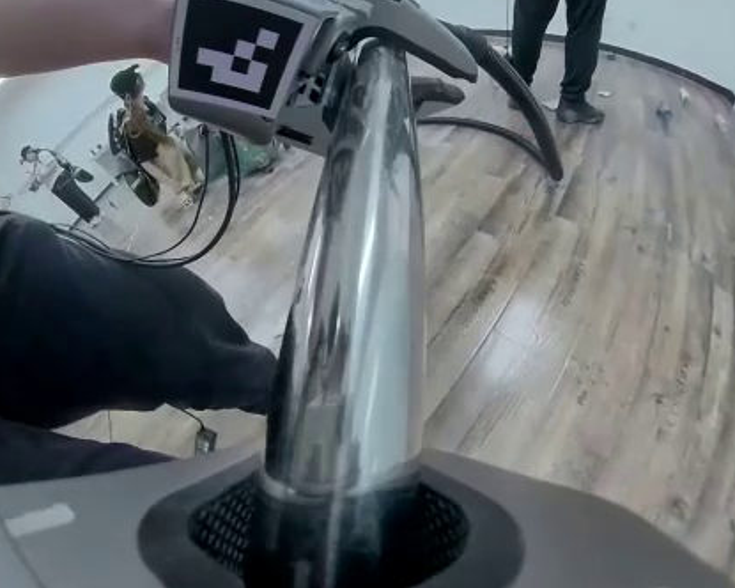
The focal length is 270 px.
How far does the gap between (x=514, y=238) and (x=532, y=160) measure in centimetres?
45.9

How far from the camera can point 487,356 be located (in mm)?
628

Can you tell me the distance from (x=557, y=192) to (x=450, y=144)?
0.515m

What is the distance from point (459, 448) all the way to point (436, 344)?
25.6 cm

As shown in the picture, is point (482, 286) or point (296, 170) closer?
point (482, 286)

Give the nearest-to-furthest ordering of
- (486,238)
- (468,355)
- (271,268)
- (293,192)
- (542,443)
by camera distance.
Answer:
1. (542,443)
2. (468,355)
3. (486,238)
4. (271,268)
5. (293,192)

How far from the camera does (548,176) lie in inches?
35.71

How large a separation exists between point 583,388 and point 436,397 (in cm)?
35.1

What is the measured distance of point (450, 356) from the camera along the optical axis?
65.0cm

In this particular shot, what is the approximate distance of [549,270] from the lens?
0.710 meters

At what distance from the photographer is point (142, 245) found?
153.4cm

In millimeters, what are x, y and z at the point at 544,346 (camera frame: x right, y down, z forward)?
(437, 121, 605)

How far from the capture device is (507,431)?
52.4 cm

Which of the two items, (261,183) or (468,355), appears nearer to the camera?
(468,355)

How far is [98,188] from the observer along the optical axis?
3354 mm

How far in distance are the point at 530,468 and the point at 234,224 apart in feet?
4.810

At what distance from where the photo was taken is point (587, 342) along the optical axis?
578mm

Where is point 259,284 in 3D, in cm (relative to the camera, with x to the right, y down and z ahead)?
(-40.1, -4.0, 95.7)

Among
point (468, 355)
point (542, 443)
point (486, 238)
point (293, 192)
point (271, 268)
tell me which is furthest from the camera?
point (293, 192)

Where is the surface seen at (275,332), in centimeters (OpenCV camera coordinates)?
(-29.3, 12.0, 82.1)

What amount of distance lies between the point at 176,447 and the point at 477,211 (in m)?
1.289

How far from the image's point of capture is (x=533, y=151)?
98.9 centimetres

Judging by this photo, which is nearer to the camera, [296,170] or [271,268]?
[271,268]
